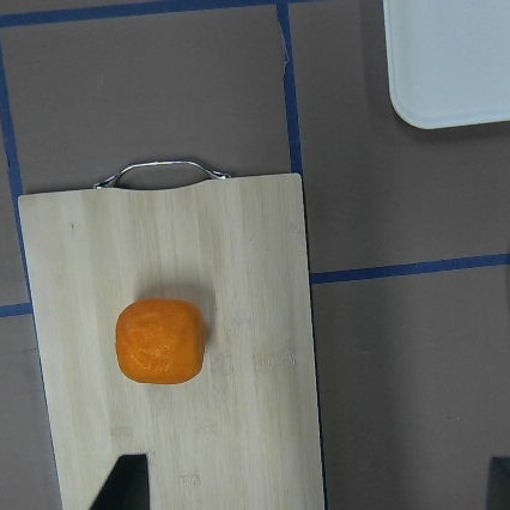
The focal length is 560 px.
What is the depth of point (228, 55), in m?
0.465
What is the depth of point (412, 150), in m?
0.483
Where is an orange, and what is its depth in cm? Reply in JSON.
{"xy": [159, 341], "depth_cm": 42.1}
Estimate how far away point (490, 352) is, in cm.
51.4
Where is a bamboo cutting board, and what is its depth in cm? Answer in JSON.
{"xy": [236, 455], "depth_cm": 50.5}
